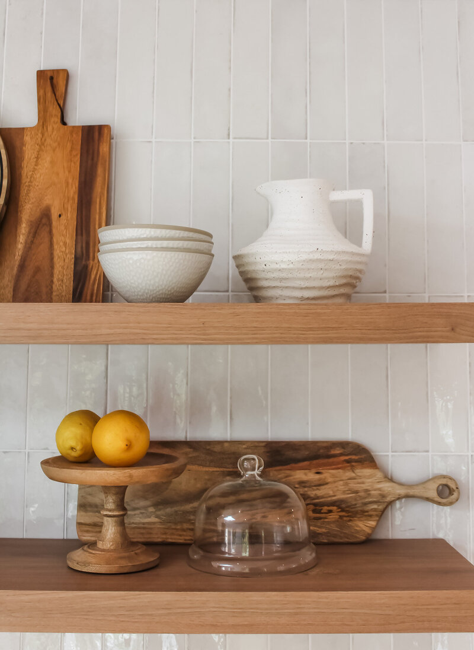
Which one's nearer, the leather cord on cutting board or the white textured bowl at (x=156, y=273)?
the white textured bowl
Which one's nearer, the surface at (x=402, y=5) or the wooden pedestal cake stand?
the wooden pedestal cake stand
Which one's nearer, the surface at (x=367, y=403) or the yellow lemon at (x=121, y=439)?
the yellow lemon at (x=121, y=439)
